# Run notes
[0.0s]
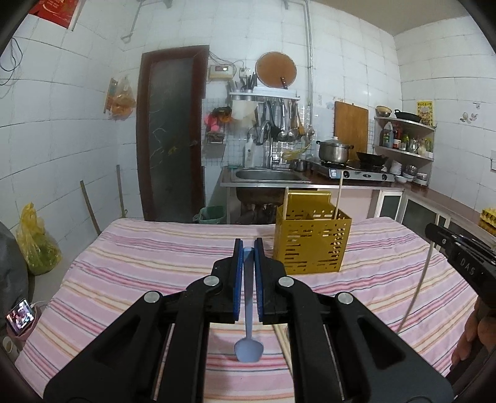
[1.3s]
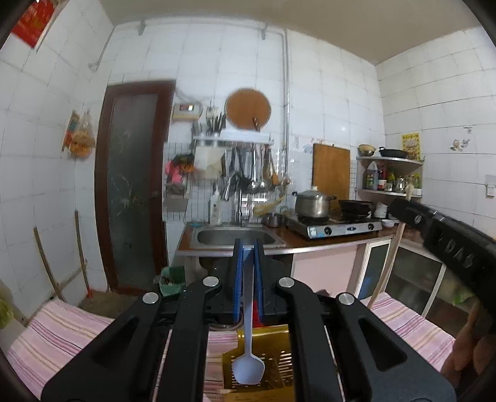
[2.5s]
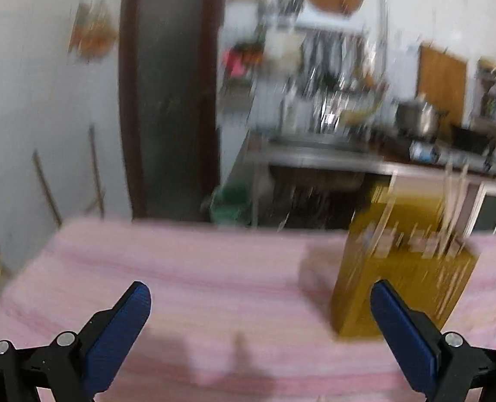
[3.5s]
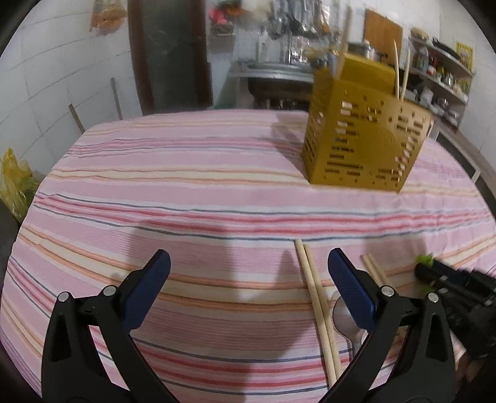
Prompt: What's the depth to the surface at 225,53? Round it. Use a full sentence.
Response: From the viewpoint of this photo, the surface at 225,53 is 1.1 m away.

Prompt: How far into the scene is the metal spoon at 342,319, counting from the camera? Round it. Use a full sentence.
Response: In camera coordinates, the metal spoon at 342,319 has a depth of 0.1 m.

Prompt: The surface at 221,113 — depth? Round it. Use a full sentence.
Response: Looking through the camera, the surface at 221,113 is about 0.4 m away.

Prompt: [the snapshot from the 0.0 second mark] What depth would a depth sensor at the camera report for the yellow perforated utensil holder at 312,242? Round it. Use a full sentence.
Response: The distance between the lens and the yellow perforated utensil holder at 312,242 is 0.4 m.

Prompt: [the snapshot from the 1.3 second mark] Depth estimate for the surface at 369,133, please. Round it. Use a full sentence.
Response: Seen from the camera, the surface at 369,133 lies at a depth of 1.7 m.

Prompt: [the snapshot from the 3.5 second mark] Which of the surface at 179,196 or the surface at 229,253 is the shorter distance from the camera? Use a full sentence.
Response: Of the surface at 179,196 and the surface at 229,253, the camera is closer to the surface at 229,253.

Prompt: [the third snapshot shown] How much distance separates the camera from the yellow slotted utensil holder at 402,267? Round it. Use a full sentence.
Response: Relative to the camera, the yellow slotted utensil holder at 402,267 sits at a depth of 0.2 m.

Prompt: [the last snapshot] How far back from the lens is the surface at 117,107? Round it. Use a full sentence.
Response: The estimated depth of the surface at 117,107 from the camera is 1.3 m.

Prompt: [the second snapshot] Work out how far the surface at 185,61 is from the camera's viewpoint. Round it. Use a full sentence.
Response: The surface at 185,61 lies at roughly 1.2 m from the camera.

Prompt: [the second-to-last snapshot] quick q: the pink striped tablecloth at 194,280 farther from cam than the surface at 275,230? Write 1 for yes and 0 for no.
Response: 0

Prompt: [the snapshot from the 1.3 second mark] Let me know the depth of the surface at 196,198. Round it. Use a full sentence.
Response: The camera sees the surface at 196,198 at a depth of 1.4 m.

